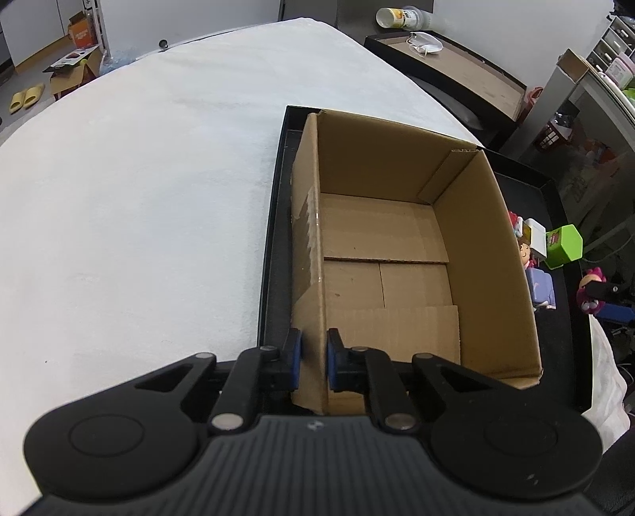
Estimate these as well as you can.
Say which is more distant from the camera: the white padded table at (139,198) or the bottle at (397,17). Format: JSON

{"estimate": "bottle"}

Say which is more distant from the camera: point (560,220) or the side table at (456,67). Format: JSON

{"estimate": "side table at (456,67)"}

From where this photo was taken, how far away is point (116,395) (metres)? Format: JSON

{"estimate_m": 0.060}

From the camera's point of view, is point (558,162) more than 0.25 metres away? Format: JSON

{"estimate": true}

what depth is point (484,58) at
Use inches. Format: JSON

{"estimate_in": 24.2}

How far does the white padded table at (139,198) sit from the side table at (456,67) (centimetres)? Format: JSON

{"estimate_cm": 76.8}

